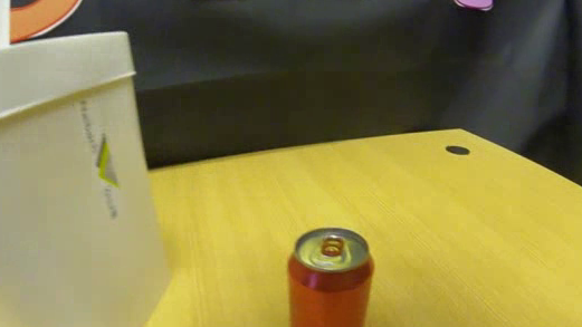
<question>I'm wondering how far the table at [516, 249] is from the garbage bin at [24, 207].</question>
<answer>50.2 cm</answer>
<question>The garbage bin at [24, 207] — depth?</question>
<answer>16.9 cm</answer>
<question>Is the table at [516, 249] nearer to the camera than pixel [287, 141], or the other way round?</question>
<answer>the table at [516, 249]</answer>
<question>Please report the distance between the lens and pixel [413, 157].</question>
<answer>65.1 cm</answer>
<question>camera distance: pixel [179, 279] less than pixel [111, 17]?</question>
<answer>yep</answer>
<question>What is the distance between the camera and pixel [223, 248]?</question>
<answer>41.1 cm</answer>
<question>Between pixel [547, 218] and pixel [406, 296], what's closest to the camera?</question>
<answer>pixel [406, 296]</answer>
